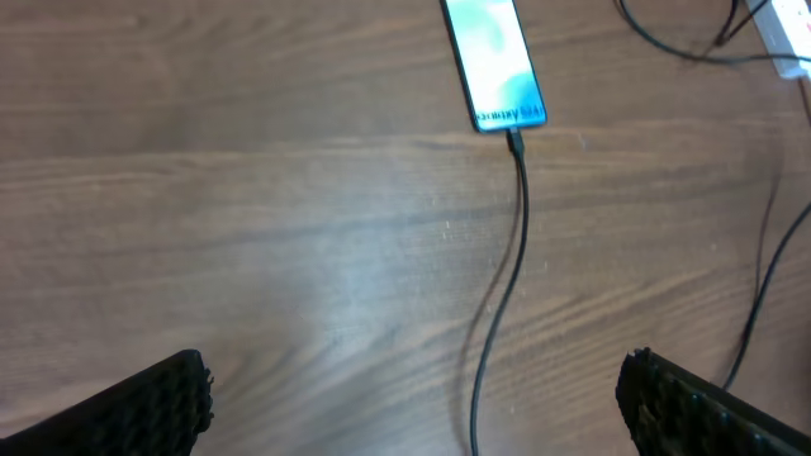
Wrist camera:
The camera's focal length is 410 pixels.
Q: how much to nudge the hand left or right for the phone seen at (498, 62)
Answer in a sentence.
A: Relative to the jaws, the side-to-side position of the phone seen at (498, 62) is 8.8 centimeters right.
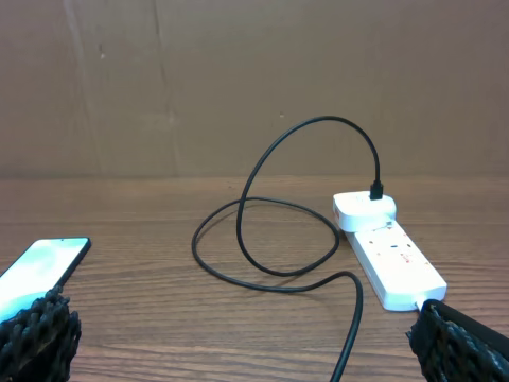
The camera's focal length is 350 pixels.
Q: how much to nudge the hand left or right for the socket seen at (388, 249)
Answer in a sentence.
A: Relative to the jaws, the side-to-side position of the socket seen at (388, 249) is 14.6 centimeters right.
